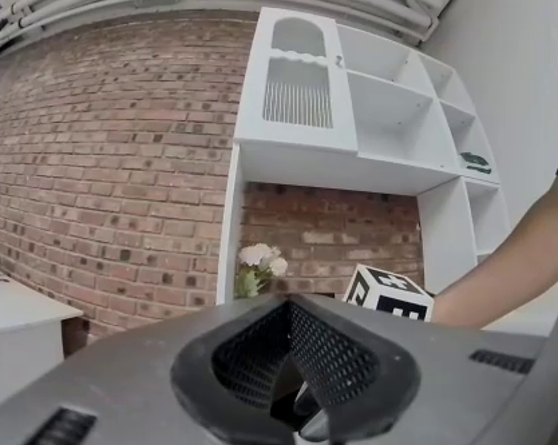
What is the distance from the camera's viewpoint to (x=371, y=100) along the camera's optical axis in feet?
2.126

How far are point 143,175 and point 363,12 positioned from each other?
167.6cm

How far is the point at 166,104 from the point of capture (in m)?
0.761

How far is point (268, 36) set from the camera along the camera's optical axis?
0.497 metres

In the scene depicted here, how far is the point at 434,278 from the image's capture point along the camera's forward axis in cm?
65.4

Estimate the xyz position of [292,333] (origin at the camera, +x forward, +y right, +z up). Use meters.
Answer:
(0.111, 0.007, -0.064)

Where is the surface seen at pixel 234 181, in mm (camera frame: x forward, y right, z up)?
(426, -96, 89)

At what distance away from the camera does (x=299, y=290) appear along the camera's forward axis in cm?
72.1

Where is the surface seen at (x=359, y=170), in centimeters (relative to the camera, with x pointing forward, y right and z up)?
(56.3, 24.1, 15.3)

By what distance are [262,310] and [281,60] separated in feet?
2.166

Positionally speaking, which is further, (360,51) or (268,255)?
(360,51)

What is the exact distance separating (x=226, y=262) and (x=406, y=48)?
1.140 metres

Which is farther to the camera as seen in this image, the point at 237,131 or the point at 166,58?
the point at 166,58

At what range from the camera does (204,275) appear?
0.682 m

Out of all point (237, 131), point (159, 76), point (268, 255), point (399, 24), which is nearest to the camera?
point (237, 131)

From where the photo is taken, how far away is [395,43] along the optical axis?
2.010 ft

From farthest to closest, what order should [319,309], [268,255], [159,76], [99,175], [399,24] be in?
[399,24] → [159,76] → [99,175] → [268,255] → [319,309]

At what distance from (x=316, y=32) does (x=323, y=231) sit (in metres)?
0.774

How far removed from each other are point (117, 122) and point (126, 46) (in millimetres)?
648

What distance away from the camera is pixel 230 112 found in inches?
31.20

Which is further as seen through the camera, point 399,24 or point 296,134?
point 399,24

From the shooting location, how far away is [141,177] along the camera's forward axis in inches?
27.62

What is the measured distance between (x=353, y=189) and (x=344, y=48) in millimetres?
657
